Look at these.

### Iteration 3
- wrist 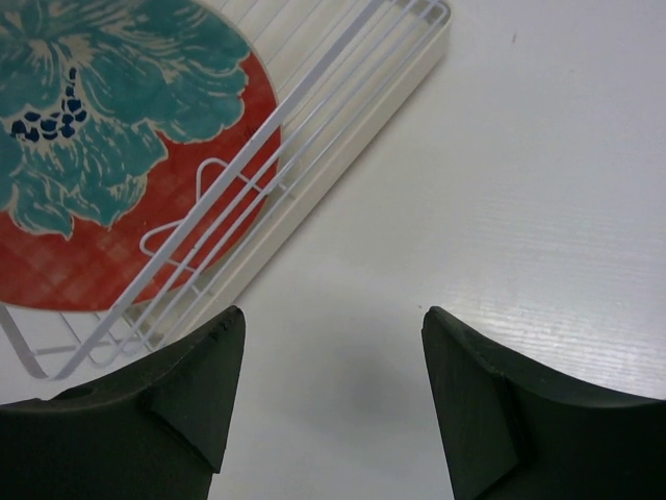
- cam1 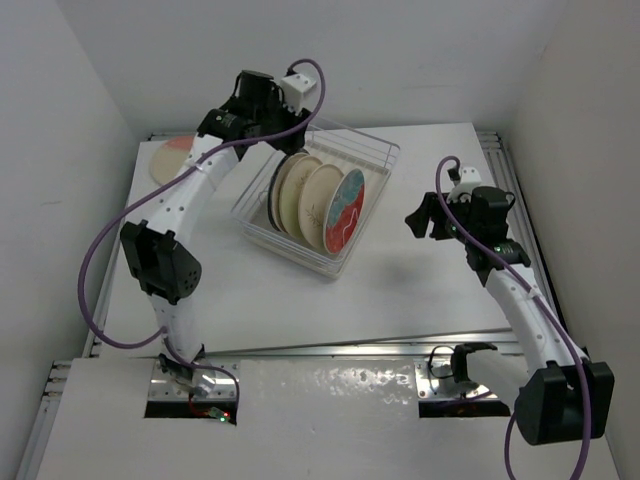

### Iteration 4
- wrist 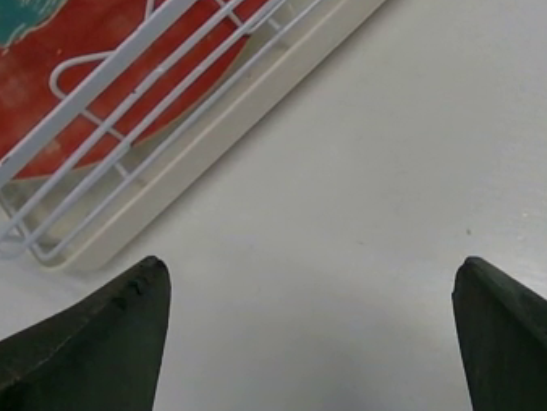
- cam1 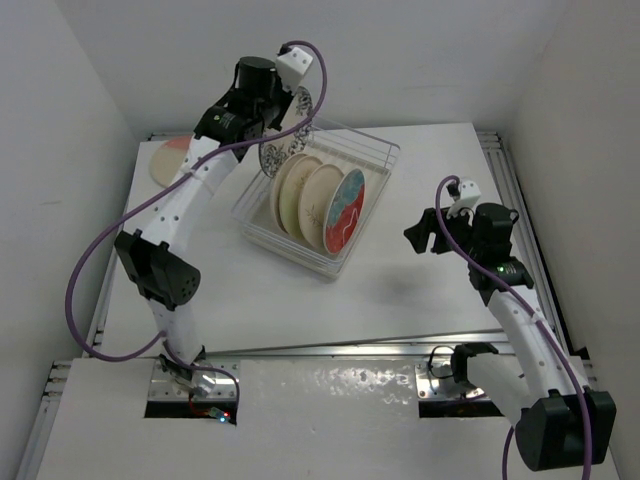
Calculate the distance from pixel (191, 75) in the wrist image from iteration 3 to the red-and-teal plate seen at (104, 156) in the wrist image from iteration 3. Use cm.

about 7.2 cm

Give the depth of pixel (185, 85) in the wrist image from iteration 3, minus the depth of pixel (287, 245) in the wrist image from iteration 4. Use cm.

-10.1 cm

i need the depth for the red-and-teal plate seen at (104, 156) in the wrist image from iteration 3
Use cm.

about 24.5 cm

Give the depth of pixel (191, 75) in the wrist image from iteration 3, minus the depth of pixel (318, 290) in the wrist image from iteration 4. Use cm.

-9.2 cm

